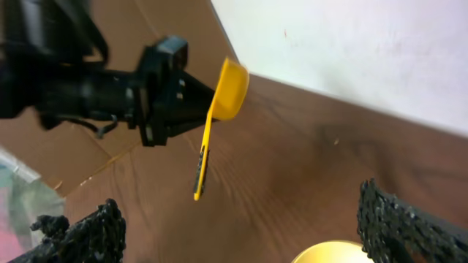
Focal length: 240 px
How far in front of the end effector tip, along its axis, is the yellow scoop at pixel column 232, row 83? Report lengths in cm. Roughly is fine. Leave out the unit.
16
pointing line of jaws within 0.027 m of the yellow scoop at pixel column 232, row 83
Yes
